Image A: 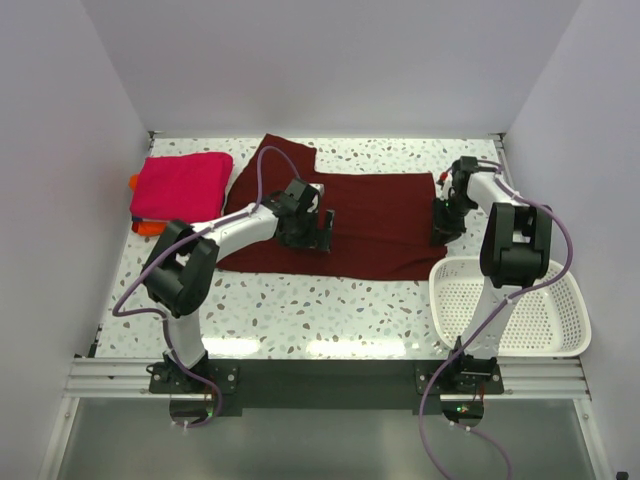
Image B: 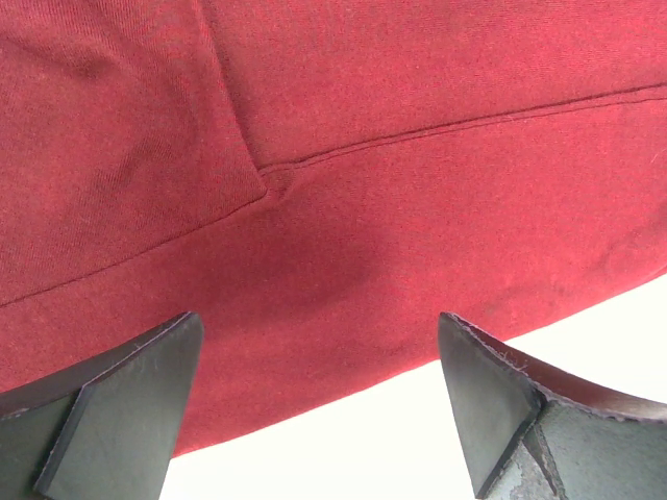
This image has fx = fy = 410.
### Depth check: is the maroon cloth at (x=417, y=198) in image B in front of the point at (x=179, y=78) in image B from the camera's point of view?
No

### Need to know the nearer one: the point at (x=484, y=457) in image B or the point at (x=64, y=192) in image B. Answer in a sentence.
It looks like the point at (x=484, y=457) in image B is nearer.

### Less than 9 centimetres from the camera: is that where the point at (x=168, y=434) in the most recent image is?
No

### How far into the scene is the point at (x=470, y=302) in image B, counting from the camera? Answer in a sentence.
It's 20.9 centimetres away.

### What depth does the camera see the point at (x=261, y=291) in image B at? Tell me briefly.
Looks like 17.4 centimetres.

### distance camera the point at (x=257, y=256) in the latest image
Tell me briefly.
Somewhere near 16.8 centimetres.

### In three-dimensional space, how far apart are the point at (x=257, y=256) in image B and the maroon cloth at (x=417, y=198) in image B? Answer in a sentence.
My estimate is 7.3 centimetres.

